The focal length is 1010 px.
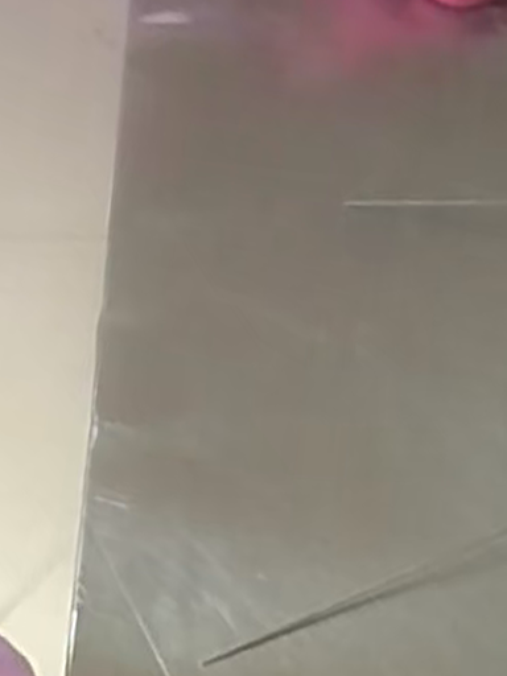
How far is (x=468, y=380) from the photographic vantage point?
0.923ft

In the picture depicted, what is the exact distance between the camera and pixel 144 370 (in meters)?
0.279

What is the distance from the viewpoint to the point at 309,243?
12.70 inches

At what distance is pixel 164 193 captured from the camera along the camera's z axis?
0.333 m

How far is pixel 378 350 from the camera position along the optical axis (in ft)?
0.959

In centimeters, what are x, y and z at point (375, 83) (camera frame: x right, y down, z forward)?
(4.5, -9.2, 37.5)

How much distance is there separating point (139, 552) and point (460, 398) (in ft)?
0.327

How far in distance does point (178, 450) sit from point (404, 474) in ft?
0.196

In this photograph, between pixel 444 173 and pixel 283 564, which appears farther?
pixel 444 173

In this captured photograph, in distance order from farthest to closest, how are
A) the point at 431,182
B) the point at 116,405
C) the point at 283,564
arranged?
1. the point at 431,182
2. the point at 116,405
3. the point at 283,564

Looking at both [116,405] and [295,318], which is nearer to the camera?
[116,405]

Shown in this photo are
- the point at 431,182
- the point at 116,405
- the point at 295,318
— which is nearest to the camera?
the point at 116,405

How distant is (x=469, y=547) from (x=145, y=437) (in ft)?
0.286

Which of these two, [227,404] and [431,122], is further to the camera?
[431,122]

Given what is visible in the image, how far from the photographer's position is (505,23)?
0.387m

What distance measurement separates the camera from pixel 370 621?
0.236 metres

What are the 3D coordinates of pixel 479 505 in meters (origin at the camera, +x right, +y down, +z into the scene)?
(0.058, 0.043, 0.252)

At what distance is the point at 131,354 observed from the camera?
0.281m

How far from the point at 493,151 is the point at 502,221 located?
1.13 inches

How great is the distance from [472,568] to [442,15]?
23.2 centimetres

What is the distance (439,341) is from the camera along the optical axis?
291 mm

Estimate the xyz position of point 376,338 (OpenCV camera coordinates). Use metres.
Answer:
(0.036, 0.000, 0.296)

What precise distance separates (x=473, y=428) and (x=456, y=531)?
0.115 ft
